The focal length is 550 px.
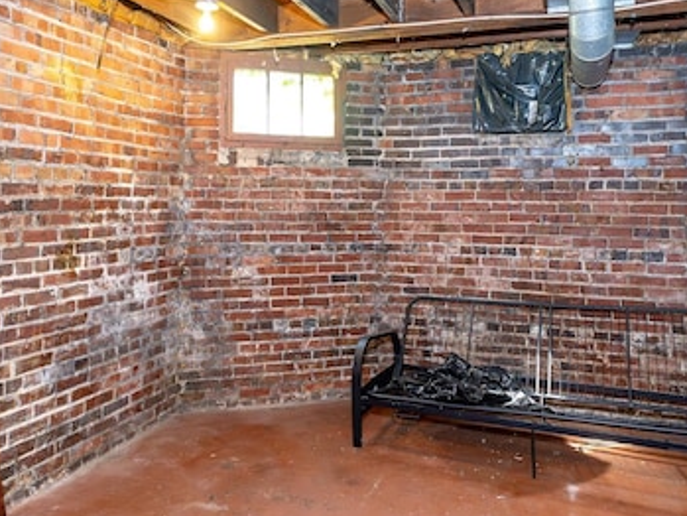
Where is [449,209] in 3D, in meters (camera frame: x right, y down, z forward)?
(0.77, -0.36, 3.92)

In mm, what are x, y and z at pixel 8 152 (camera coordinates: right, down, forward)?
(-1557, -498, 2576)

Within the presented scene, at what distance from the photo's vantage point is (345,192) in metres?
3.99

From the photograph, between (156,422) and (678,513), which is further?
(156,422)

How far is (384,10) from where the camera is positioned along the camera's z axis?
10.1ft

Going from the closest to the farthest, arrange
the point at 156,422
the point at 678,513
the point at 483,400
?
1. the point at 678,513
2. the point at 483,400
3. the point at 156,422

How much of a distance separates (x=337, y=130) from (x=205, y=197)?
106cm

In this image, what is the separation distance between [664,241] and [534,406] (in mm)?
1449

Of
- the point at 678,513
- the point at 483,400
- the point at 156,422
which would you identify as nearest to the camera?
the point at 678,513

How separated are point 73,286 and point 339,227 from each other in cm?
178

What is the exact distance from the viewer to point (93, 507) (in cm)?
275

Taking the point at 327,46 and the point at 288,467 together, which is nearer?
the point at 288,467

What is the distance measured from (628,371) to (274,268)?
94.3 inches

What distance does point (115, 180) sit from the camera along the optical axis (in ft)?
10.6

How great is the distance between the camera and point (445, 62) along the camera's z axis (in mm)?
3870

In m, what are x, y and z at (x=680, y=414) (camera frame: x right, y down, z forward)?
(1.95, 0.89, 3.19)

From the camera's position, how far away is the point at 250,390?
13.0ft

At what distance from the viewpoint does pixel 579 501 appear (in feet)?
9.04

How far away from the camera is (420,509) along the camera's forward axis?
2.69 meters

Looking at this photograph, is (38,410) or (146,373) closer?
(38,410)

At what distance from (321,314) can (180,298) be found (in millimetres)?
994

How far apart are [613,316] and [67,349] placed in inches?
129

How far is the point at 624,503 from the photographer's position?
272 cm
